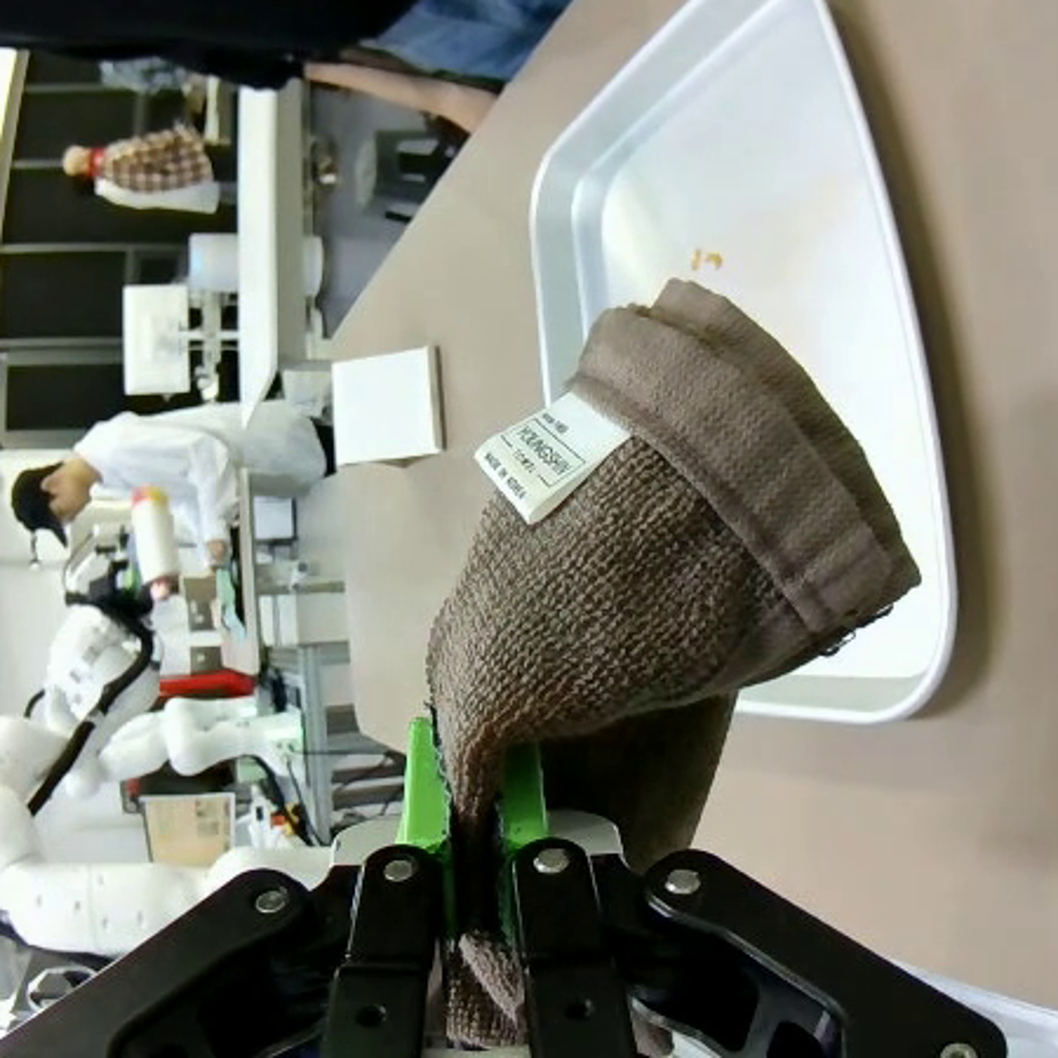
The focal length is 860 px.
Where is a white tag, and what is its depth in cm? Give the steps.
Location: (548, 450)
Opposite edges: (502, 491), (592, 409)
Size in the image = sqrt((592 - 502)^2 + (491 - 409)^2) = 122 px
Actual size ≈ 1.9 cm
Distance = focal length * actual size / size in the image = 860 * 1.9 / 122 = 13.4 cm
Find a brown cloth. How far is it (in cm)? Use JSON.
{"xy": [732, 541], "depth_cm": 12.0}
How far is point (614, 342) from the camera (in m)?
0.13
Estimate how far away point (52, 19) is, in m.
0.59
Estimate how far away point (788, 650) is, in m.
0.12
